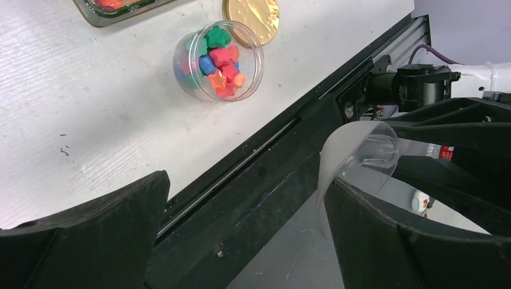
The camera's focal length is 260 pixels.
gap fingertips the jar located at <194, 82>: 14.8cm.
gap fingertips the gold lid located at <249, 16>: 25.6cm.
